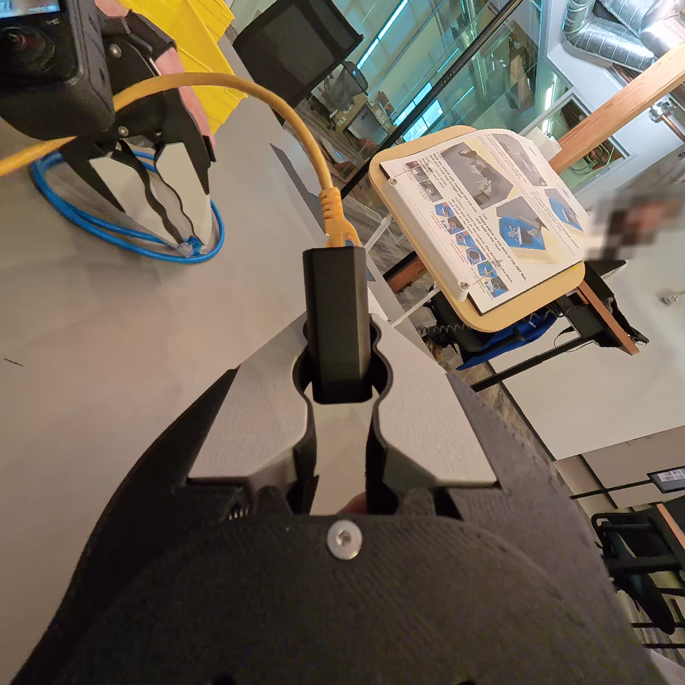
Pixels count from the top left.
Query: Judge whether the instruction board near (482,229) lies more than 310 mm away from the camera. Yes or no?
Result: yes
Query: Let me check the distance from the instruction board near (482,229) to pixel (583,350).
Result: approximately 4362 mm
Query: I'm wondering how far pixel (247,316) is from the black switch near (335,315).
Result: approximately 253 mm
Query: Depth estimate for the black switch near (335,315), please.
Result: approximately 92 mm
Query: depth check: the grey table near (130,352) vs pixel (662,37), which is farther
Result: pixel (662,37)
